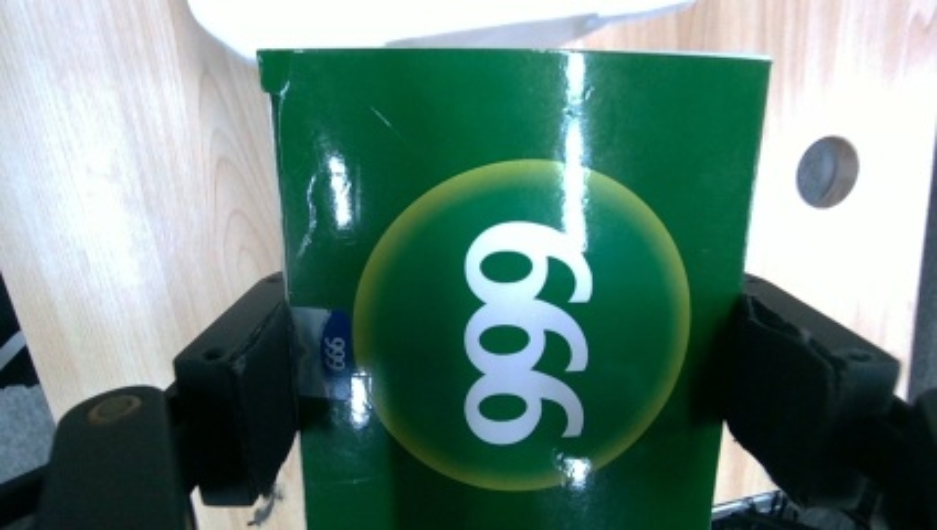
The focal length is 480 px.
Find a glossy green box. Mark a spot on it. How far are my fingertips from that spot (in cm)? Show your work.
Where the fingertips would meet: at (505, 292), depth ≈ 11.2 cm
Glossy green box: at (516, 182), depth ≈ 7.2 cm
Ahead = object depth − fingertip depth = 7.2 − 11.2 = -4.0 cm
Right of the fingertips ≈ -0.2 cm
Down from the fingertips ≈ -1.9 cm
Straight-line distance = √(ahead² + right² + down²) = √((-4.0)² + (-0.2)² + (-1.9)²) = 4.4 cm
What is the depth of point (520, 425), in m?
0.08
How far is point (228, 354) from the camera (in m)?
0.06
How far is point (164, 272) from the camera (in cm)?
27.3
